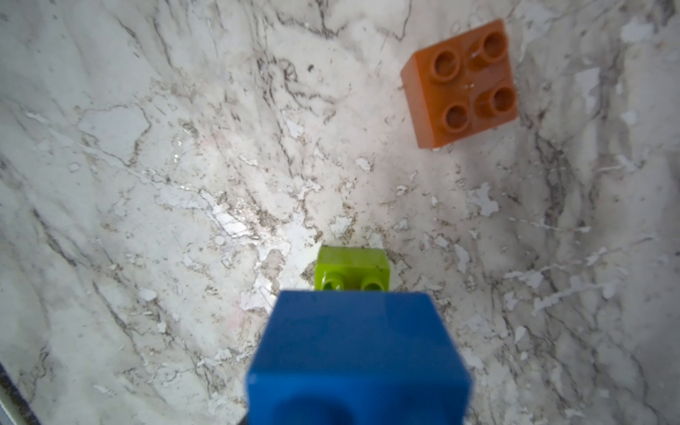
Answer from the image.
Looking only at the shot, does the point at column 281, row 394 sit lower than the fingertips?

yes

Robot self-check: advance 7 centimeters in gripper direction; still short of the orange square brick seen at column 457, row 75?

no

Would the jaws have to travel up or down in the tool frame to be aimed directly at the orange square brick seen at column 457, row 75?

up

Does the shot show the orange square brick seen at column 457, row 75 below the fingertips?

no

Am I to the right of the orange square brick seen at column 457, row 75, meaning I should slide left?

no

